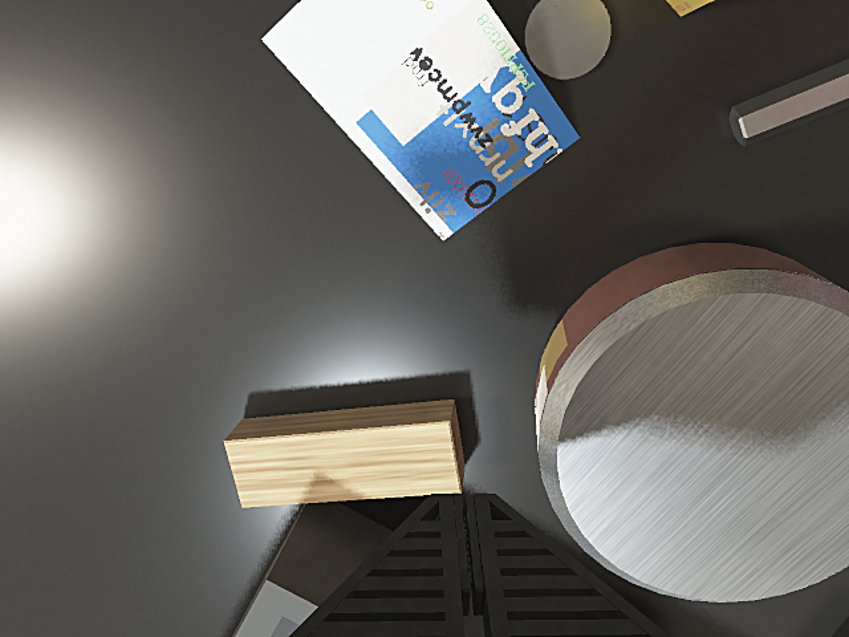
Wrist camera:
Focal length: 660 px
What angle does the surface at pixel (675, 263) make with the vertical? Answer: 0 degrees.
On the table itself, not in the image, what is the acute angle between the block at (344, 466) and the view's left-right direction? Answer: 9 degrees.
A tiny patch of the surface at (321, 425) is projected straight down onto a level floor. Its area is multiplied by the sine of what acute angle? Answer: 0 degrees.
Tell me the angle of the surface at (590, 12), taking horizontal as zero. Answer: 0 degrees.
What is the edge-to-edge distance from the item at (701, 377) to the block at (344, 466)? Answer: 2 cm.
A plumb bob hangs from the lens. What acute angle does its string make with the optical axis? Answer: 20 degrees.
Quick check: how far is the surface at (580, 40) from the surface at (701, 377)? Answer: 8 cm.
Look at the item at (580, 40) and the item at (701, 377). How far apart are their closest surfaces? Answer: 5 cm.
